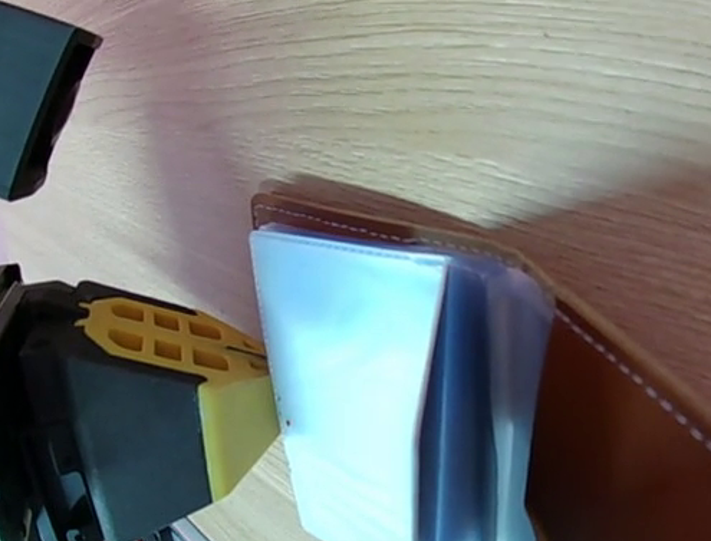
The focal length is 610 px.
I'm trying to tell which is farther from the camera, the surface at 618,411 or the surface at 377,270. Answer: the surface at 377,270
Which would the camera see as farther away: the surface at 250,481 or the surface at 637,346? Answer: the surface at 250,481
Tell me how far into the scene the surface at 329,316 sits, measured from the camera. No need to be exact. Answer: approx. 0.13 meters
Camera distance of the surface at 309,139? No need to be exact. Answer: approx. 0.14 meters
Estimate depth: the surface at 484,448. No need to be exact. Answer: approx. 0.11 meters
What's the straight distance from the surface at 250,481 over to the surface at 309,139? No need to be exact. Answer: approx. 0.15 meters
